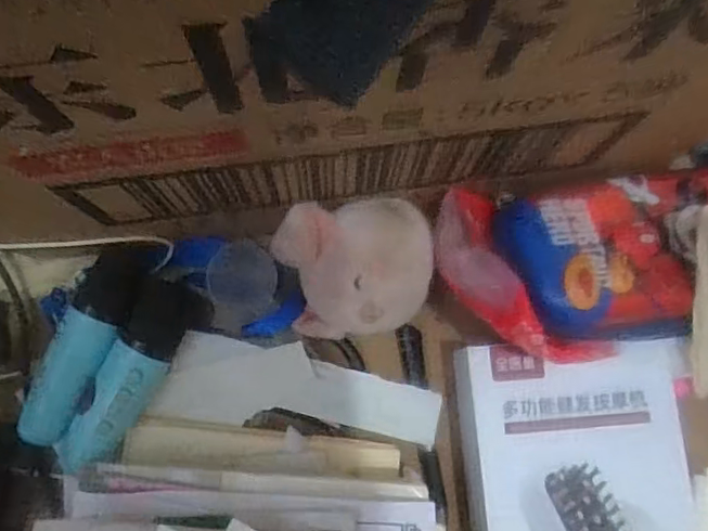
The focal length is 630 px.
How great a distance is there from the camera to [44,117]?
22.0cm

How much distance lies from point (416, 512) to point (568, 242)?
0.179 meters

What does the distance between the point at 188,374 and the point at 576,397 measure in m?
0.249

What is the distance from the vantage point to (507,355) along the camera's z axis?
0.392m

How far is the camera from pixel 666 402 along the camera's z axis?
15.33 inches

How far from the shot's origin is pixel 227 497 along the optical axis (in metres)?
0.371

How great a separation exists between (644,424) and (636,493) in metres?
0.041

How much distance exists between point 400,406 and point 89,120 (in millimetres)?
270

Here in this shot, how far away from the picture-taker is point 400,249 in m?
0.358

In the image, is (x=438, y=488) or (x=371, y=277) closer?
(x=371, y=277)

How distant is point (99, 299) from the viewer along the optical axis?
15.64 inches

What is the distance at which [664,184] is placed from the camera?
393 mm

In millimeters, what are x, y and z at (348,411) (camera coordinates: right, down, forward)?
(-4, 97, 418)

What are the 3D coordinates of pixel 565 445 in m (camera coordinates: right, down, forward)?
(0.129, 0.111, 0.386)

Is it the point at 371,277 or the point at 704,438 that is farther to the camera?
the point at 704,438

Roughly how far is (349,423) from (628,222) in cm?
21.5

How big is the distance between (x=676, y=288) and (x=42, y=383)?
38.9cm

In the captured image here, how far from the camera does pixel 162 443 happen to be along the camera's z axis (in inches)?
16.01

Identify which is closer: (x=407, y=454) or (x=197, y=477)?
(x=197, y=477)

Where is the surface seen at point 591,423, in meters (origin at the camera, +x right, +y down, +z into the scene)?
(0.147, 0.097, 0.389)

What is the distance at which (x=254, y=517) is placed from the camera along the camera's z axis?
35.8 centimetres
